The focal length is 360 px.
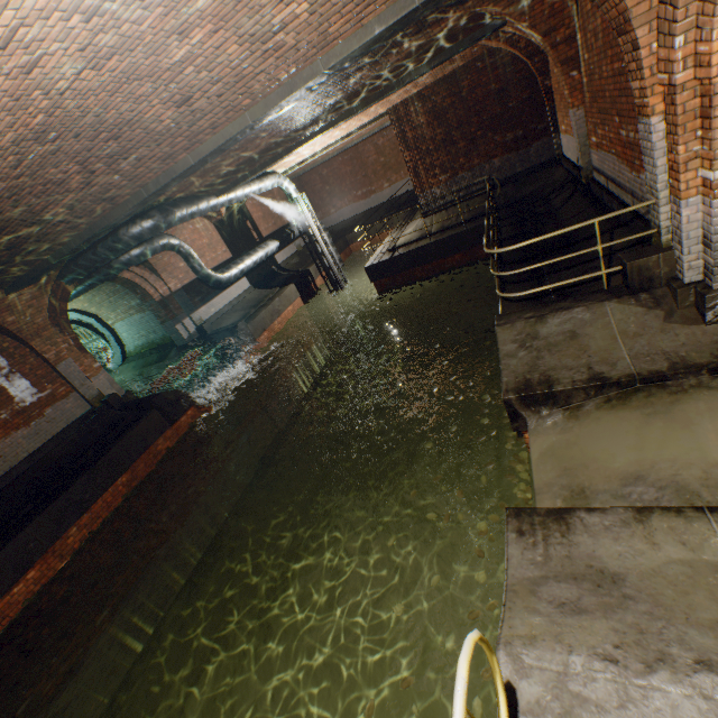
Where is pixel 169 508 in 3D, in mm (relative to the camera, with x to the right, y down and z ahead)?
(-5434, 4306, 10320)

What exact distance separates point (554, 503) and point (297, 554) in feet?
29.3

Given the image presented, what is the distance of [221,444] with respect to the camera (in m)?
12.3

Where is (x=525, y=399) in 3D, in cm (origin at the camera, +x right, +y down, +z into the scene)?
(216, 53, 466)

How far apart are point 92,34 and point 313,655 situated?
10792mm

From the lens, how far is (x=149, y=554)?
9.61 meters

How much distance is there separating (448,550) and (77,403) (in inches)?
447

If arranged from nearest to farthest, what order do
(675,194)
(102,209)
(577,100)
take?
1. (675,194)
2. (102,209)
3. (577,100)

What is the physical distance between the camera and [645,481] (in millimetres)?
3287

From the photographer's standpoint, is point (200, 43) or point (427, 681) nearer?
point (200, 43)

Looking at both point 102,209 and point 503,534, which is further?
point 503,534

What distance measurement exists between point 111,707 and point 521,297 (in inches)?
492

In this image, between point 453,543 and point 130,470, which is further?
point 130,470

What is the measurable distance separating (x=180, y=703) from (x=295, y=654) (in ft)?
9.12

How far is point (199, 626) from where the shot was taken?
9.45 m

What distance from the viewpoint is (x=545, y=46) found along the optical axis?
291 inches

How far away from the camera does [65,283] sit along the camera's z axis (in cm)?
1109

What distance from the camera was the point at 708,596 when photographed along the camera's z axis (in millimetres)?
2291

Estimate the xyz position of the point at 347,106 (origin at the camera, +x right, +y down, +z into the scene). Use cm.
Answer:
(-28, -612, 868)

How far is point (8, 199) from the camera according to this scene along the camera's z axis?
4746 millimetres

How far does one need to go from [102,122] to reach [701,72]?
5.98m

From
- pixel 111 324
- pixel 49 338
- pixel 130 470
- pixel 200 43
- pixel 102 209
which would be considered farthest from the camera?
pixel 111 324

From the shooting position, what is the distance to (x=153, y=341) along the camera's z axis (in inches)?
643
